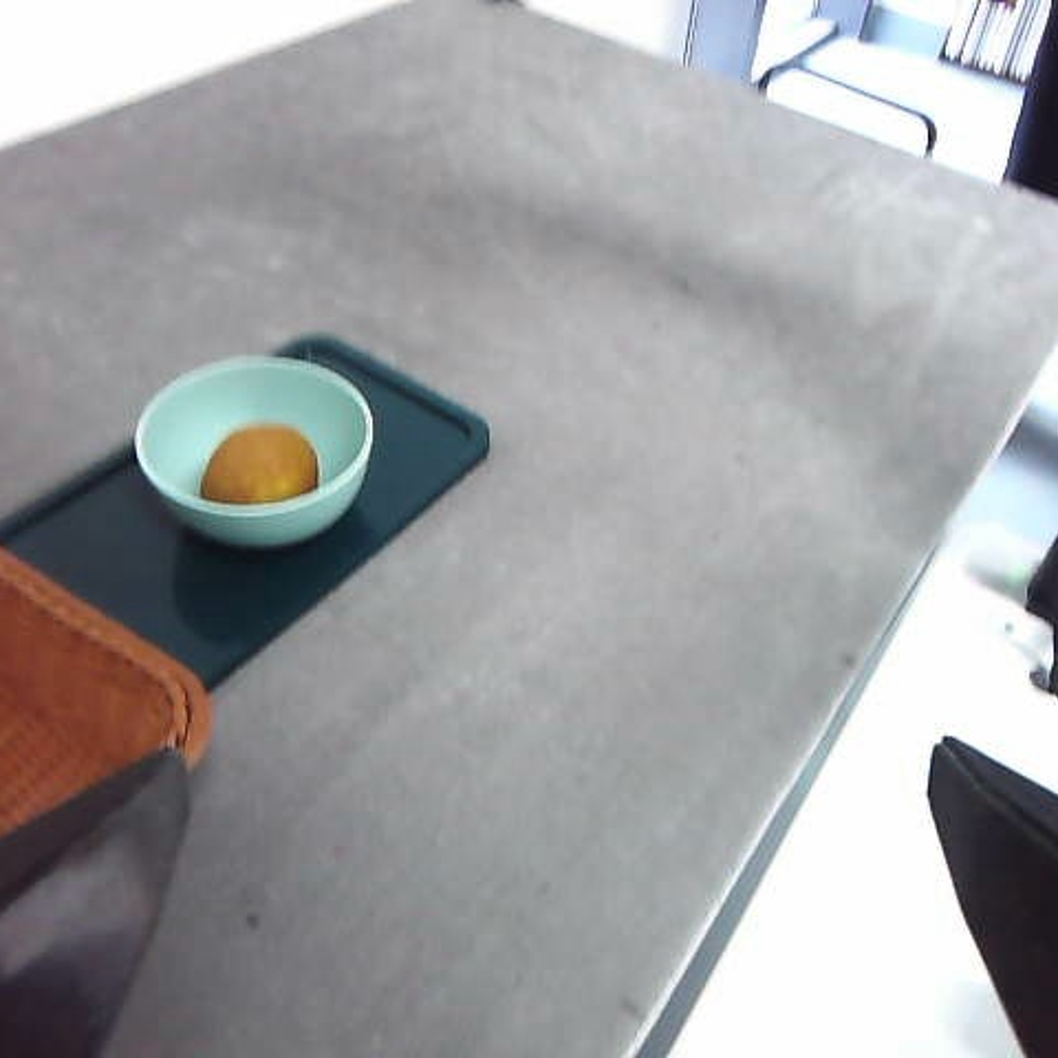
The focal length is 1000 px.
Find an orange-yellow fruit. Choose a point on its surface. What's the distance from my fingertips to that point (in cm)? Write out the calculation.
Where the fingertips would meet: at (571, 770), depth ≈ 12.3 cm
Orange-yellow fruit: at (263, 463), depth ≈ 53.1 cm
Forward = object depth − fingertip depth = 53.1 − 12.3 = 40.8 cm
Right of the fingertips ≈ -16.0 cm
Down from the fingertips ≈ -6.5 cm
Straight-line distance = √(forward² + right² + down²) = √(40.8² + (-16.0)² + (-6.5)²) = 44.3 cm
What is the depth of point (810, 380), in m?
0.716
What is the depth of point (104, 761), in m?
0.446
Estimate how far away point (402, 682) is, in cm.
50.4
